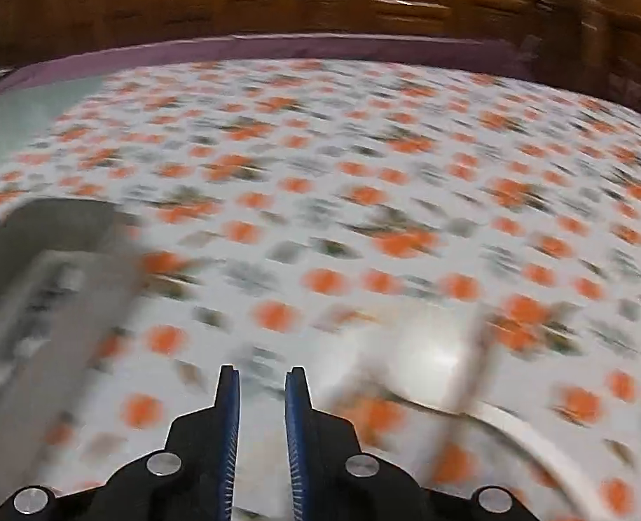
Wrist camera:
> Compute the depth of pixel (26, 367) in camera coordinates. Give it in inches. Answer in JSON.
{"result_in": 6.7}
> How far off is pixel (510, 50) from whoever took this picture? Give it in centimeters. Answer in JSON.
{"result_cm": 97.2}
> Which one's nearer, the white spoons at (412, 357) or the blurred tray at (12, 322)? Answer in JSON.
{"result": "white spoons"}
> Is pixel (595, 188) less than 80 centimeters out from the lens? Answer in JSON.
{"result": true}
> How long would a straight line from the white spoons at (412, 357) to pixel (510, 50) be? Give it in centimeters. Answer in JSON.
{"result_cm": 107.7}
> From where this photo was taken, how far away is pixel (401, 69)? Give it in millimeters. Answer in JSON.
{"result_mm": 556}
